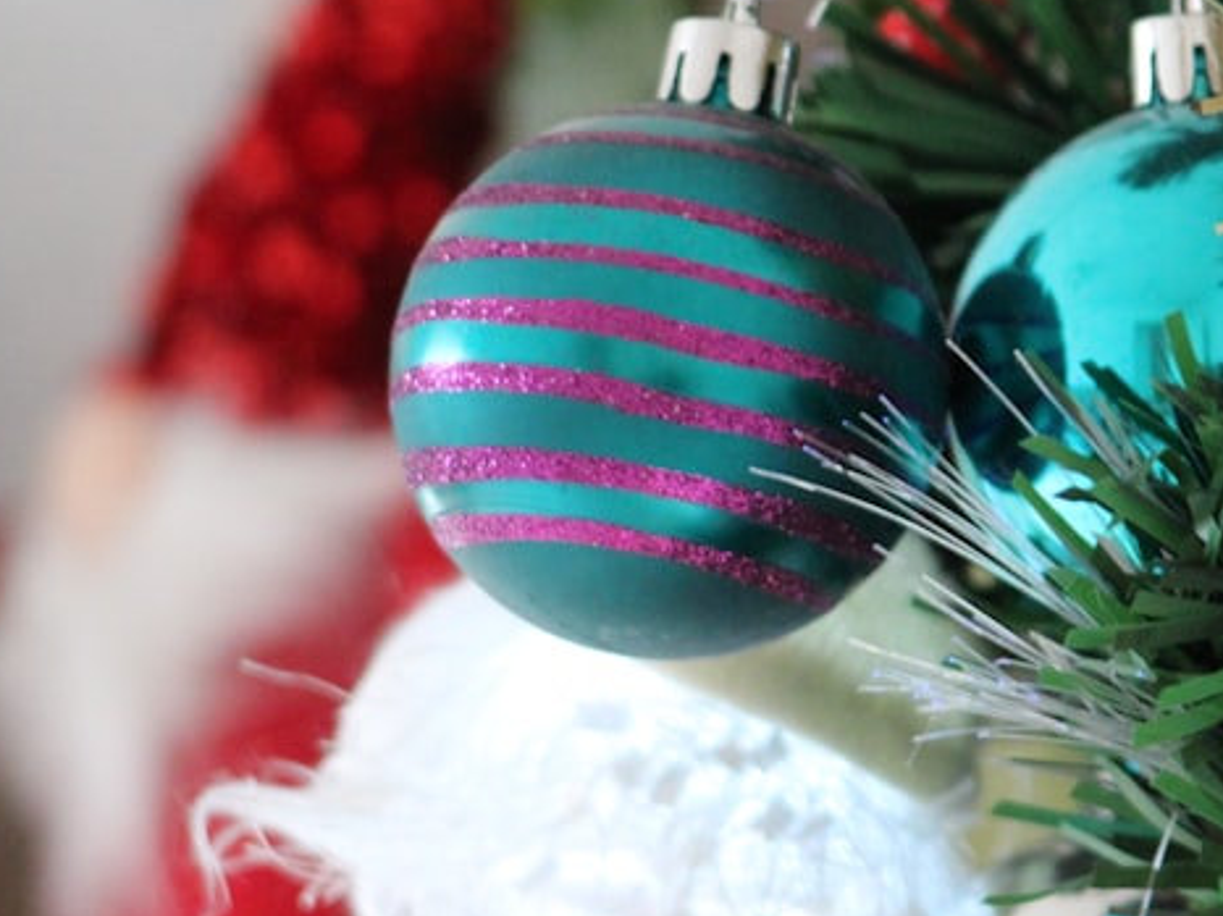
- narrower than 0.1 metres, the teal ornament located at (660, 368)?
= Yes
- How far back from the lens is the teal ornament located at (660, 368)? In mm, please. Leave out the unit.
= 414
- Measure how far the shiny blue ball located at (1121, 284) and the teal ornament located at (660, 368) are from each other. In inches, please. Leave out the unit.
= 2.2
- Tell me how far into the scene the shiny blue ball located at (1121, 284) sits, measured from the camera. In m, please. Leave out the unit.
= 0.424
